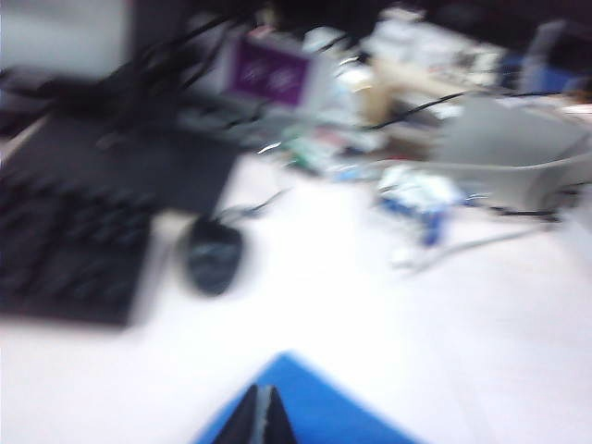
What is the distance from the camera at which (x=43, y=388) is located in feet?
0.889

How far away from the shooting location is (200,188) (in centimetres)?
50.2

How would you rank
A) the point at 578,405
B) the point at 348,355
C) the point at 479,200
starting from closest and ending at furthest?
the point at 348,355, the point at 578,405, the point at 479,200

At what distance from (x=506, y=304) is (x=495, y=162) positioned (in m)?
0.304

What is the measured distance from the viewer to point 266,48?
1.881 ft

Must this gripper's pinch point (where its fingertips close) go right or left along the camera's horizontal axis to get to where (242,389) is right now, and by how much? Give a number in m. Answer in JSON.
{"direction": "left", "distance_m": 0.036}

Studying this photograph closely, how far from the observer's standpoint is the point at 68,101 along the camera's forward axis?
55.2cm

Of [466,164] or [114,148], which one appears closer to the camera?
[114,148]

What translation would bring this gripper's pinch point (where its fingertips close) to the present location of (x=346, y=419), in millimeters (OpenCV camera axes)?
(37, 92, 185)

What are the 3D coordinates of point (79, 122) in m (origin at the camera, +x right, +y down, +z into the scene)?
(-0.289, -0.129, 0.542)

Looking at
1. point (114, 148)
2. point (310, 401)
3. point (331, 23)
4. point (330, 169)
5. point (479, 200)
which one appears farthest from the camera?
point (479, 200)

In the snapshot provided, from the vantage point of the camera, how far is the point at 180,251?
38.2 centimetres

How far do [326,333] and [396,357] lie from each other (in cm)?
6.6

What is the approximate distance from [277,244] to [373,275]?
113 millimetres

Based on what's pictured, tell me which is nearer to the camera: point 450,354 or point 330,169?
point 450,354

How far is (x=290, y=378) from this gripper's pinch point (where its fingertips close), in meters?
0.223

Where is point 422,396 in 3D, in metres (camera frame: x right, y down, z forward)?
(0.098, 0.144, 0.351)

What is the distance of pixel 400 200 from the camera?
59.5cm

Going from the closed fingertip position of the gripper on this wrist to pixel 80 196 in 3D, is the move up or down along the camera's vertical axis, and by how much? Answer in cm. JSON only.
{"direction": "up", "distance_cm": 6.1}

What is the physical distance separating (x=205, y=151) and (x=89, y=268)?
11.37 inches

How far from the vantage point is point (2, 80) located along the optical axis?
1.752 ft

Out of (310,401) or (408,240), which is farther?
(408,240)

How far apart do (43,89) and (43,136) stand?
8.7 centimetres

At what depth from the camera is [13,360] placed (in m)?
0.280

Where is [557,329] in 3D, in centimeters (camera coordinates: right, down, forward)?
(29.0, 12.2, 48.3)

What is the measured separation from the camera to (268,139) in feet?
2.134

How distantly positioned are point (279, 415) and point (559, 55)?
92.6cm
